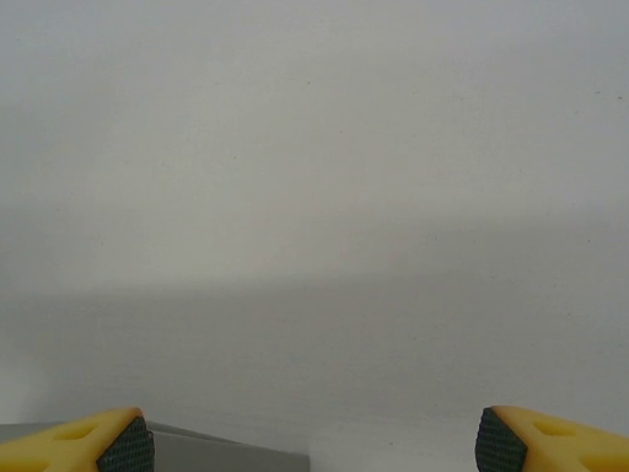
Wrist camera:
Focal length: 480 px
Relative to the camera, the spot at pixel (552, 344) sits at a depth of 17.4cm.
A straight line from the spot at pixel (100, 235) to the spot at pixel (552, 344) would be 22.8cm long.
Measured from the camera, the spot at pixel (257, 89) is 27.8cm away.
In the comparison between the spot at pixel (473, 177) and the spot at pixel (563, 454), the closer to the camera is the spot at pixel (563, 454).
Along the optical axis, the spot at pixel (100, 235) lies beyond the spot at pixel (537, 422) by 18.2cm.
